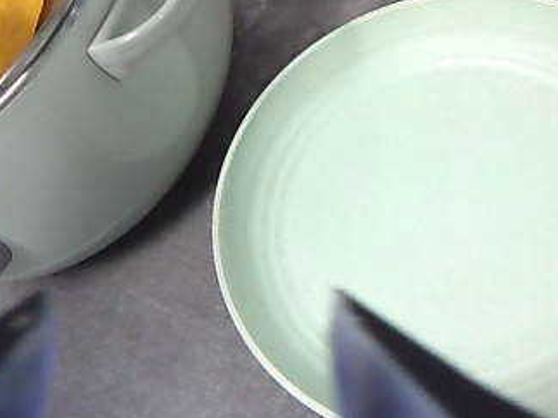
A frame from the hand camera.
If you had to nudge the steamer out of the gripper's reach, which direction, right or left, in the camera frame would you nudge it?
Answer: left
If you stood where the camera is, facing the same way, which way, left or right, would you turn your head to look straight at the steamer?
Answer: left
